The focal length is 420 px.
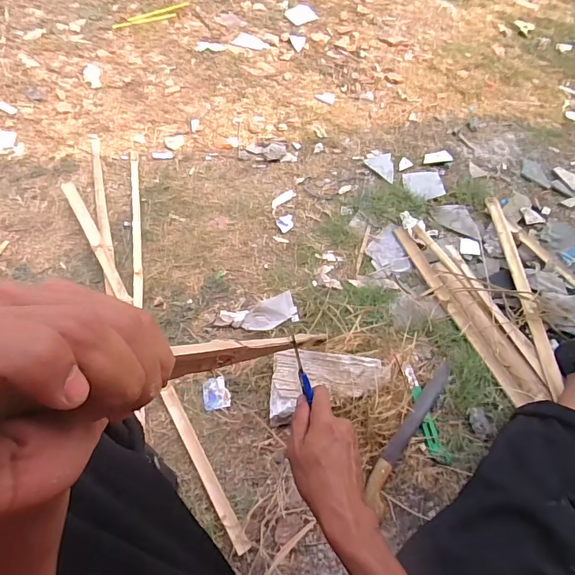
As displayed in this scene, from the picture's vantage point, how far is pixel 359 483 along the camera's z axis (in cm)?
40.3

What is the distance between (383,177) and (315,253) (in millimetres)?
351

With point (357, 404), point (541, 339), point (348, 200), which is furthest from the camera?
point (348, 200)

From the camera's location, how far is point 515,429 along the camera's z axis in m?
0.698

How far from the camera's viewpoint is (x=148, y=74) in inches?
55.83

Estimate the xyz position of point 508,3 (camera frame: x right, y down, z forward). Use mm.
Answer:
(1037, -1332, 1903)

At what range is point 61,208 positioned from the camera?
3.560 ft

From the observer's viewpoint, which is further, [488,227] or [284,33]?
[284,33]

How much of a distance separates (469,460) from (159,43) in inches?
64.28

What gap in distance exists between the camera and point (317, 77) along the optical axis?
146.8 centimetres

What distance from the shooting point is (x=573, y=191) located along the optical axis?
1170 millimetres

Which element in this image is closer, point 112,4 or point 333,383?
point 333,383

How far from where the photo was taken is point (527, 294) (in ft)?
3.076

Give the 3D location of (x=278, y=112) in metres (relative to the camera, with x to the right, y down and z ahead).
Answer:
(-0.029, -0.572, 1.348)

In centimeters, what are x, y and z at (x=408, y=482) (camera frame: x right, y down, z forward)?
(21.5, 34.5, 74.9)

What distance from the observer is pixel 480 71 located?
1.542 metres

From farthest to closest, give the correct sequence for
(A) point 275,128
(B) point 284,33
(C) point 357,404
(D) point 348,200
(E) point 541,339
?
(B) point 284,33, (A) point 275,128, (D) point 348,200, (E) point 541,339, (C) point 357,404

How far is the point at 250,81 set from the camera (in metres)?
1.420

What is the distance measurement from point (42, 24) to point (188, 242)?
116.4 cm

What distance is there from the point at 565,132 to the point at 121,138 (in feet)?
4.750

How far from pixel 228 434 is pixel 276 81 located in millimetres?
1189

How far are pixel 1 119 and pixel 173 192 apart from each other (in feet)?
2.077

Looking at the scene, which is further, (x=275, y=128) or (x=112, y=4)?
(x=112, y=4)
